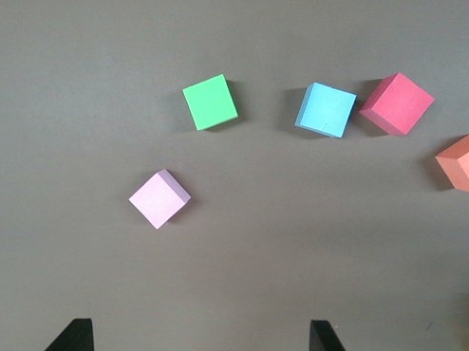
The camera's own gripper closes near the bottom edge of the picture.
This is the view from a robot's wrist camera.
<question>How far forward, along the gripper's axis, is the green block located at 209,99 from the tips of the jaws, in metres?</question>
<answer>Estimated 0.361 metres.</answer>
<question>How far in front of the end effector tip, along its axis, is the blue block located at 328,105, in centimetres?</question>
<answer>Approx. 35.5 centimetres.</answer>
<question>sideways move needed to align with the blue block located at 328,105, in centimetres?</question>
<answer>About 15.2 centimetres right, I think.</answer>
